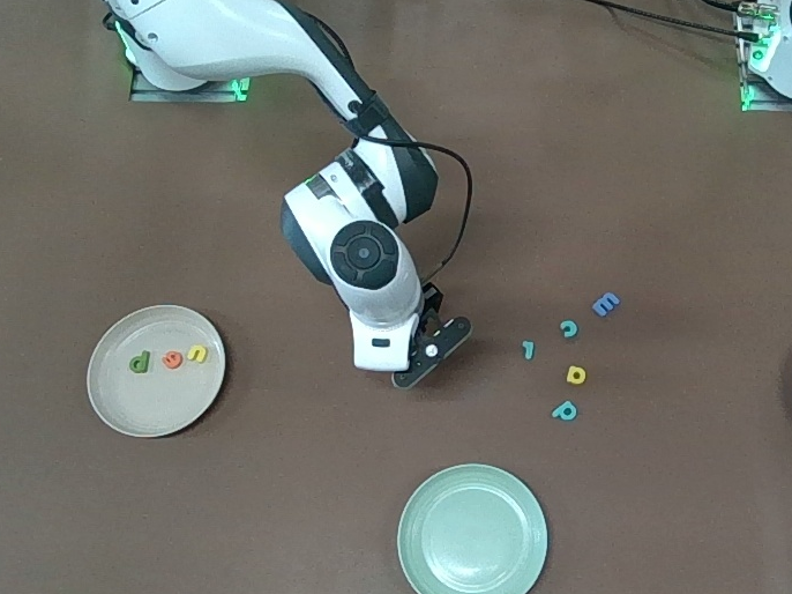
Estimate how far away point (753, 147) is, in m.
1.23
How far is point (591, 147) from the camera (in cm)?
123.3
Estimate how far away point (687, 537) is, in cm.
103.1
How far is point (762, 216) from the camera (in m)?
1.19
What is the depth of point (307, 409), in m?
1.09
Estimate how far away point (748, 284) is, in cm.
115.4
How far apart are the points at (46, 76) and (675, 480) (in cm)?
122.3
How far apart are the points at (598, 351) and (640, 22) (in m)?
0.62
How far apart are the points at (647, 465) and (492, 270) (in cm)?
37.3
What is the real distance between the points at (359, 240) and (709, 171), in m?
0.70
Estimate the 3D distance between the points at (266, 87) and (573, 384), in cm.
72.1
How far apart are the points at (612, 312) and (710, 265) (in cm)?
17.6
